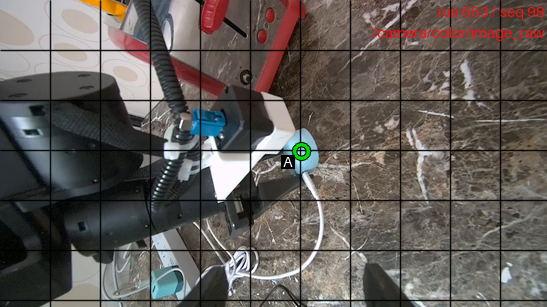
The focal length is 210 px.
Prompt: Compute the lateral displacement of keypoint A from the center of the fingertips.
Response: right: 0.2 inches

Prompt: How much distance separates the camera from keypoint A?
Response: about 8.4 inches

